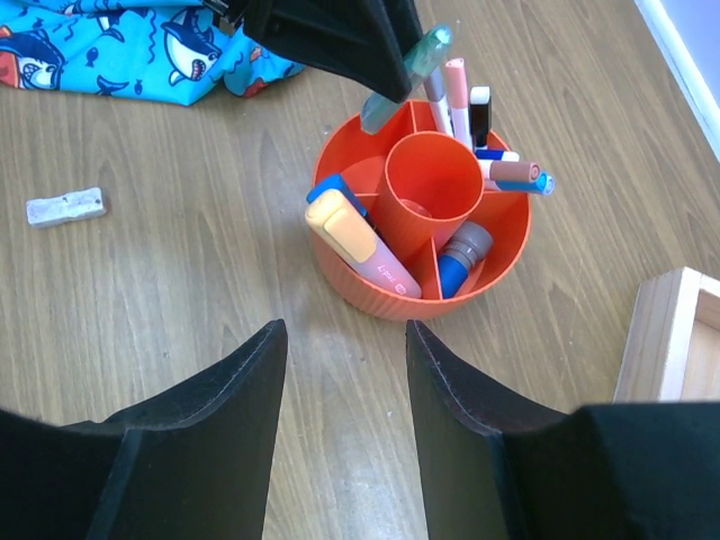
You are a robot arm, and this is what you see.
Prompt: camera distance: the point at <640, 134> less than the point at <159, 234>? Write 1 for yes and 0 for no.
Response: 0

Prompt: The point at <294, 75> is it farther from camera than the point at <75, 215>? Write 1 for yes and 0 for no.
Response: 1

Prompt: Can you tell if the point at <460, 401> is closer to the camera than the point at <323, 456>? Write 1 for yes and 0 for no.
Response: 1

Prompt: The point at <107, 270> is how far from the camera, in centimetres?
Response: I'd estimate 34.4 cm.

Prompt: how far away is the point at <294, 75> from the point at <75, 215>
Report lengths in centimetres.
Response: It comes to 22.8 cm.

